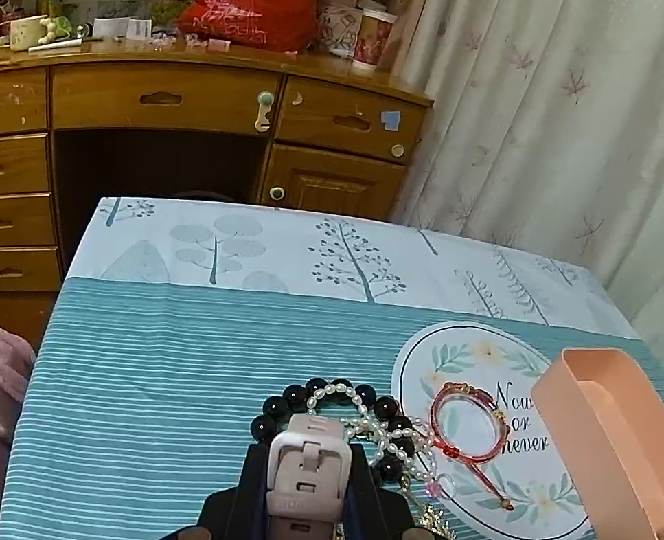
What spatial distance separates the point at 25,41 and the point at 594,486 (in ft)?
3.971

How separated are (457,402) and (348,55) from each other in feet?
3.671

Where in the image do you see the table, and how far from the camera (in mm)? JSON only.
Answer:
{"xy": [177, 381], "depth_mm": 235}

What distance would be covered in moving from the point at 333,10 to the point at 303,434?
1.292 metres

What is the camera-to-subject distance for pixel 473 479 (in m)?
0.233

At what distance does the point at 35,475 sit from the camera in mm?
159

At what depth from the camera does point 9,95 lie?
25.75 inches

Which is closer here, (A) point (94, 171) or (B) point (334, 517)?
(B) point (334, 517)

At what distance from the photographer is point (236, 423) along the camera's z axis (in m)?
0.223

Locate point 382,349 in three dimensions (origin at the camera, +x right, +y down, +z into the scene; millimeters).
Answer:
(38, 58, 306)

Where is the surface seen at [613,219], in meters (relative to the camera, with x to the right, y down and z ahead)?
(0.445, -0.102, 0.562)

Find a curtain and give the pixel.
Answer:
(644, 127)

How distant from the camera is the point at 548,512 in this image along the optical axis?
0.225m

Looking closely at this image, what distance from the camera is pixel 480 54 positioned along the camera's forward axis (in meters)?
0.785

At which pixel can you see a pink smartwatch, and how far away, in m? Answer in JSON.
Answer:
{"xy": [304, 491], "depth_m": 0.091}

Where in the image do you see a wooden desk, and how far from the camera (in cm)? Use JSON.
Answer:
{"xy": [163, 113], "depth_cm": 80.6}

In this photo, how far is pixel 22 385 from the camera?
0.381 metres

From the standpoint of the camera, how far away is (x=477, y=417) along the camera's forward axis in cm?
27.6

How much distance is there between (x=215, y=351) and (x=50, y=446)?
0.122 m

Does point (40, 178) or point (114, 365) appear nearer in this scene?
point (114, 365)

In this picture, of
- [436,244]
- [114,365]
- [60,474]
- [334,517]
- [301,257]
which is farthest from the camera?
[436,244]
